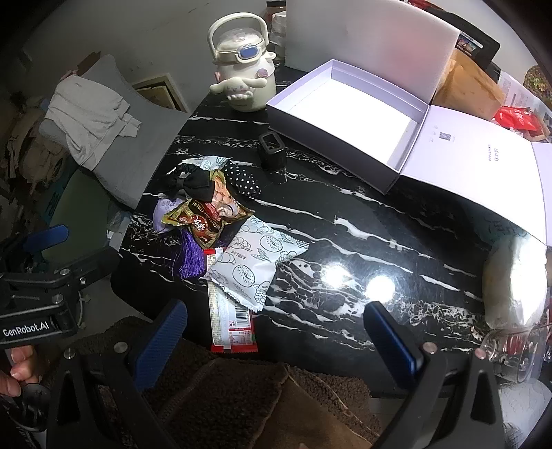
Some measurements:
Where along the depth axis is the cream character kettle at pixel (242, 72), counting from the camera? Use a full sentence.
Along the camera's viewing axis, the cream character kettle at pixel (242, 72) is 27 cm out.
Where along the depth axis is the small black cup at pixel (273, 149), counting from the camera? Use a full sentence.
Along the camera's viewing axis, the small black cup at pixel (273, 149) is 28 cm out.
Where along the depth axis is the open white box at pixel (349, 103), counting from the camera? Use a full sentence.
Along the camera's viewing axis, the open white box at pixel (349, 103) is 34 cm out.
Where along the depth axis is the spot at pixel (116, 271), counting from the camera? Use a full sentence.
Along the camera's viewing axis, the spot at pixel (116, 271) is 30 cm out.
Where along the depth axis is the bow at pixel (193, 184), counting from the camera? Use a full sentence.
Along the camera's viewing axis, the bow at pixel (193, 184) is 24 cm out.
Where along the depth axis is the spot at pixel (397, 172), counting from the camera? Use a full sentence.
Along the camera's viewing axis, the spot at pixel (397, 172) is 23 cm out.
